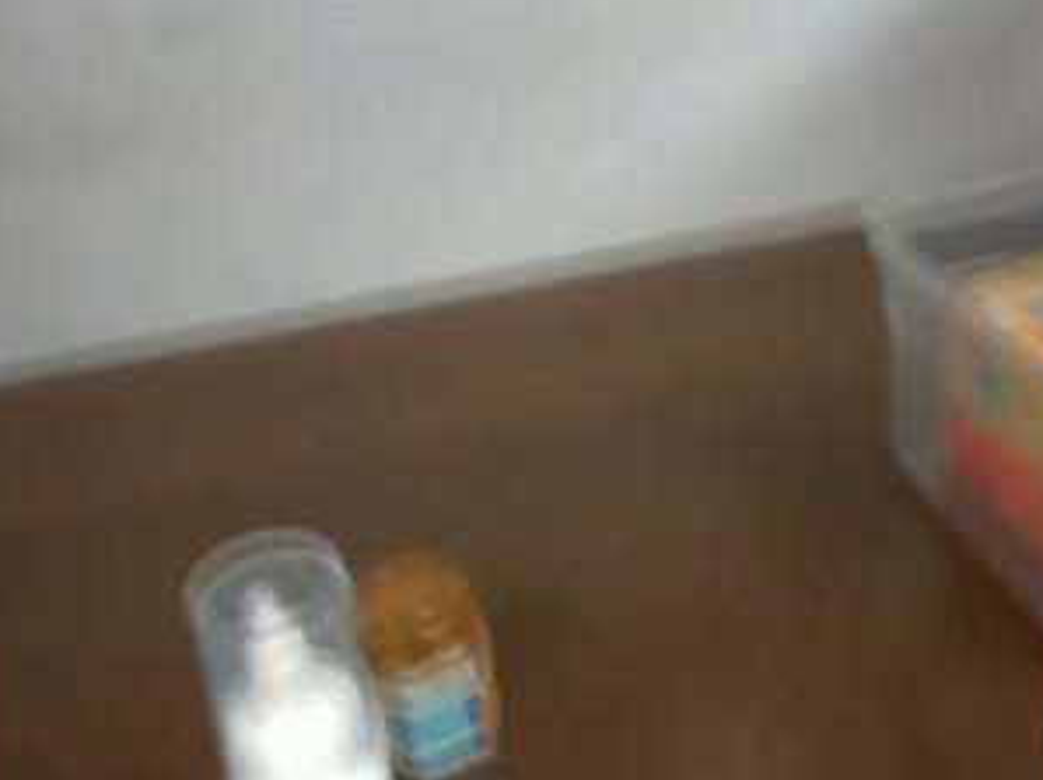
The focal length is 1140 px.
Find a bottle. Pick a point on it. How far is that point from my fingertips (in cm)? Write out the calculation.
Where the fingertips would meet: pixel (516, 670), depth ≈ 9.5 cm
Bottle: pixel (271, 585), depth ≈ 20.9 cm
Ahead = object depth - fingertip depth = 20.9 - 9.5 = 11.4 cm
Right of the fingertips ≈ -4.6 cm
Down from the fingertips ≈ 2.5 cm
Total distance = sqrt(ahead^2 + right^2 + down^2) = sqrt(11.4^2 + (-4.6)^2 + 2.5^2) = 12.5 cm
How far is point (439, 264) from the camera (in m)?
0.653
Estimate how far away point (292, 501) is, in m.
0.484
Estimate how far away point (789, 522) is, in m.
0.433
